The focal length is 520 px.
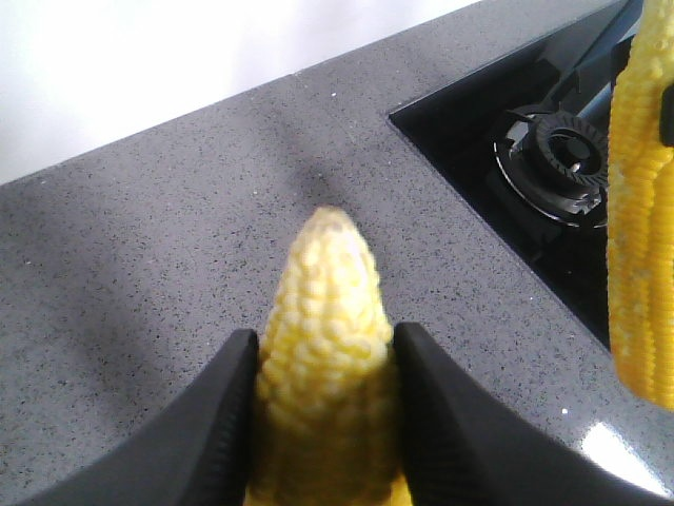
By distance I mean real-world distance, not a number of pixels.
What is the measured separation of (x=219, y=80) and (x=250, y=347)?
1.512ft

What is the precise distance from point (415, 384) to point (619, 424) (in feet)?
1.539

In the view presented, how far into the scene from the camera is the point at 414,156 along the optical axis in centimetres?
57.6

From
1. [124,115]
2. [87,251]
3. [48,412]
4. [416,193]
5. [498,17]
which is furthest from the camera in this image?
[498,17]

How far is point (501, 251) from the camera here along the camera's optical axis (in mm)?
534

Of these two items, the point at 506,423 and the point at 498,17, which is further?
the point at 498,17

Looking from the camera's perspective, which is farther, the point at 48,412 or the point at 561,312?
the point at 561,312

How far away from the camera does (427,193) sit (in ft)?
1.813

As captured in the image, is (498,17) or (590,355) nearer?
(590,355)

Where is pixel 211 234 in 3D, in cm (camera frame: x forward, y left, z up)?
(46.7, 10.0, -0.3)

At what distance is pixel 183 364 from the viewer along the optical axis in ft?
1.324

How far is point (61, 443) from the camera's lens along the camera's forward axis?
35.8 centimetres

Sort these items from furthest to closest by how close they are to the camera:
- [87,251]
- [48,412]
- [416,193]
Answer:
1. [416,193]
2. [87,251]
3. [48,412]

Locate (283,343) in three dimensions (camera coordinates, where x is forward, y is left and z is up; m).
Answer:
(0.100, 0.007, -0.022)

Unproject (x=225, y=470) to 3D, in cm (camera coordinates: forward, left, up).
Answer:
(6.5, 1.2, -3.0)

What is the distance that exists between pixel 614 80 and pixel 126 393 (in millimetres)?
363

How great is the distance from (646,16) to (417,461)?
206mm

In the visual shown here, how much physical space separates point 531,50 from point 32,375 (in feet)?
2.338

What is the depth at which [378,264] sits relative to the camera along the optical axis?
0.492m

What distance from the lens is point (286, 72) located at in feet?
1.934

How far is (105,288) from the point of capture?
42.0cm

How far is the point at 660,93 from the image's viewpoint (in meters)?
0.196

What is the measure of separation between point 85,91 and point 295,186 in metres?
0.201
